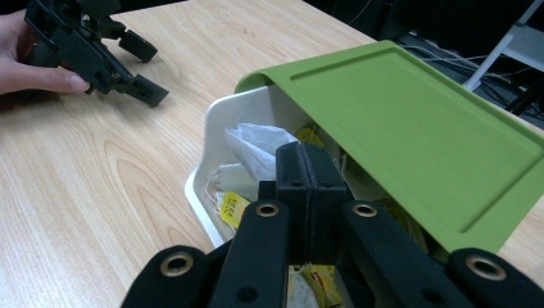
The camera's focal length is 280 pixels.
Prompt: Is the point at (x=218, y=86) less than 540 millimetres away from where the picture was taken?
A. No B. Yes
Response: B.

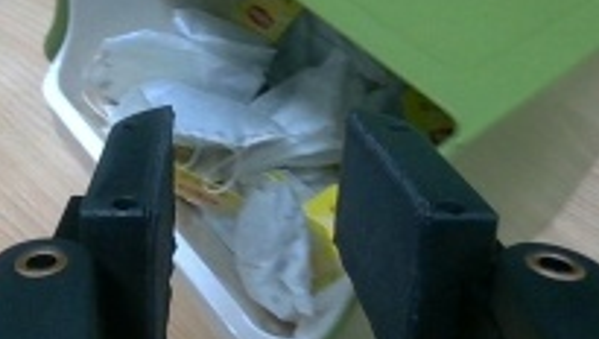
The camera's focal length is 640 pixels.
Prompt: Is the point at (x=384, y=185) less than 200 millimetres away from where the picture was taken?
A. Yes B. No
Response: A.

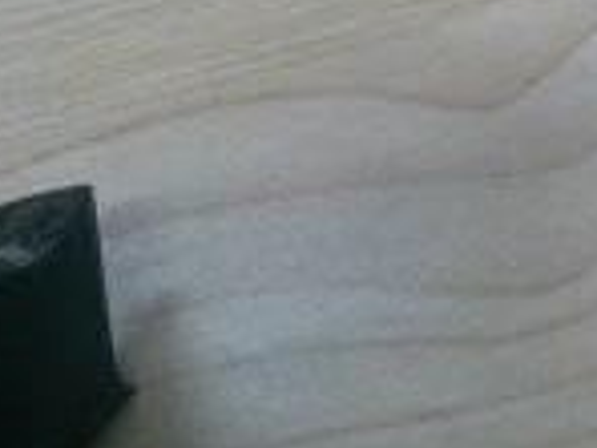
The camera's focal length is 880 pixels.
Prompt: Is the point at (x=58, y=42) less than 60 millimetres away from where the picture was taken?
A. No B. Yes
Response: A.

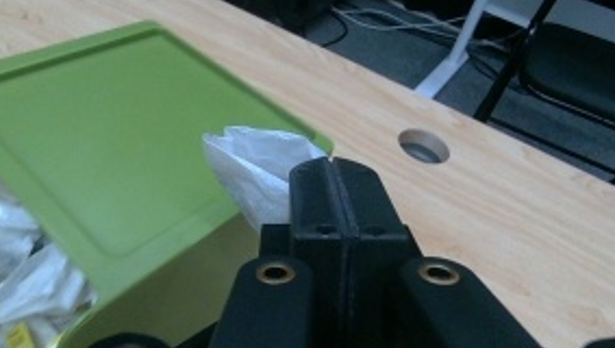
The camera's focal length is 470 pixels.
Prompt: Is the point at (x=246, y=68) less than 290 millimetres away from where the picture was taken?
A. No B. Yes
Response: A.

